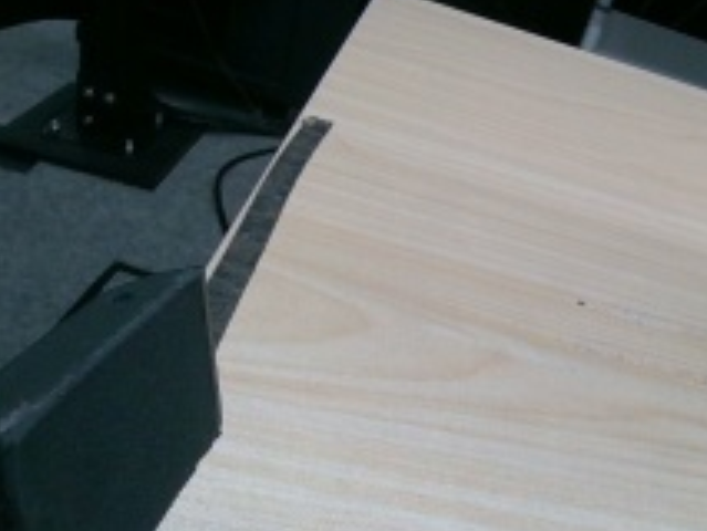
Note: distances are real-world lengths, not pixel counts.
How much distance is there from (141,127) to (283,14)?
360 mm

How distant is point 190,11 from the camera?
58.53 inches

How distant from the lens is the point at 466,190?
0.29m

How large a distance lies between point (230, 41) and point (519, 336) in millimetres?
1427

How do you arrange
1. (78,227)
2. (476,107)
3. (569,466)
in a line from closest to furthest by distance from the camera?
(569,466) < (476,107) < (78,227)

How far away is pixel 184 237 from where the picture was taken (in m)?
1.33

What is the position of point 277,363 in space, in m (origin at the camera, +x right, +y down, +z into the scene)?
(-0.019, 0.026, 0.198)

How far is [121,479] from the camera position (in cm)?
7.5

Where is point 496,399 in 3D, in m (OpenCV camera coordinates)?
(0.040, 0.038, 0.200)

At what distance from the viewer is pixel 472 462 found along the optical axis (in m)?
0.18

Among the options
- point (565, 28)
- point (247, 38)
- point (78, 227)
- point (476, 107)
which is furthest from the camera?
point (565, 28)

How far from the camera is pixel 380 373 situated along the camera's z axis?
0.659 feet

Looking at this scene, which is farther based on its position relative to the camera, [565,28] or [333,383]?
[565,28]

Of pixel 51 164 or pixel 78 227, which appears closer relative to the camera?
pixel 78 227

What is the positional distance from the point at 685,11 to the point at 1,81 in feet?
5.72

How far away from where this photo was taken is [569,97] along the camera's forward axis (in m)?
0.41

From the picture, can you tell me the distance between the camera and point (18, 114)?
1.54 meters

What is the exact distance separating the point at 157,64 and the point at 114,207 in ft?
1.20

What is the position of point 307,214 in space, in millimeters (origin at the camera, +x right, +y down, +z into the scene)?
(-15, -18, 256)

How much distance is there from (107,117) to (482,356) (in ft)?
4.55

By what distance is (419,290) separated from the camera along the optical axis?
0.23 meters

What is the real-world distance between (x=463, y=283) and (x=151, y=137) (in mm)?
1377

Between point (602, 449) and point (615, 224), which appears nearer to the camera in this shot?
point (602, 449)
